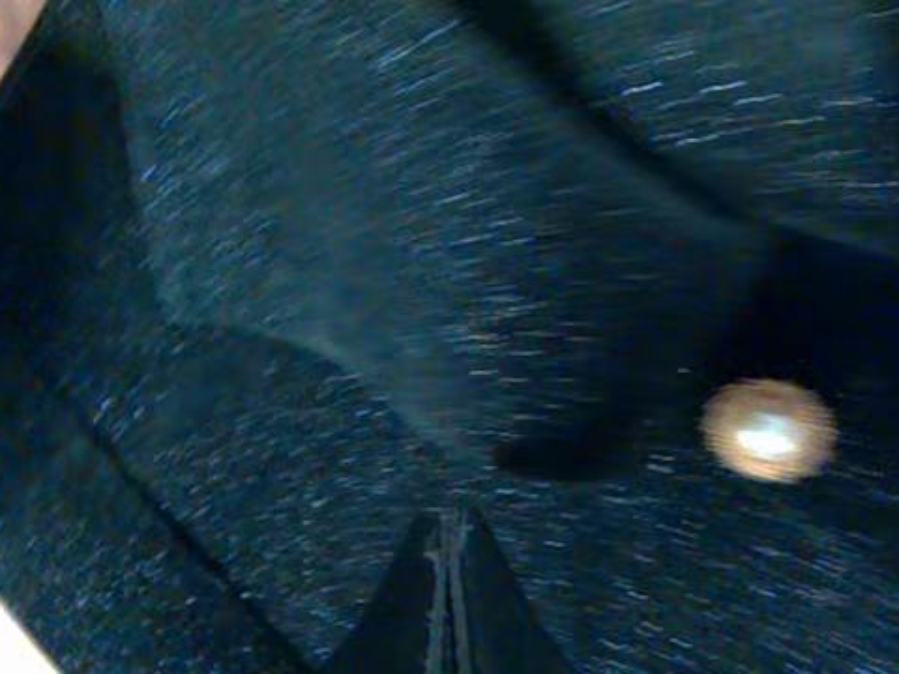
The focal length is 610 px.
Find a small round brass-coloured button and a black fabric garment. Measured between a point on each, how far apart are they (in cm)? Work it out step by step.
Small round brass-coloured button: at (766, 424), depth ≈ 14.5 cm
Black fabric garment: at (343, 253), depth ≈ 18.6 cm
Gap across the image ≈ 11.8 cm
Depth gap = 18.6 - 14.5 = 4.1 cm
Total distance = √(gap across the image² + depth gap²) = √(11.8² + 4.1²) = 12.5 cm
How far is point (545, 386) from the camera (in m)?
0.168
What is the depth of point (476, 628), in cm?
6.1
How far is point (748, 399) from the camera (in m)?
0.150
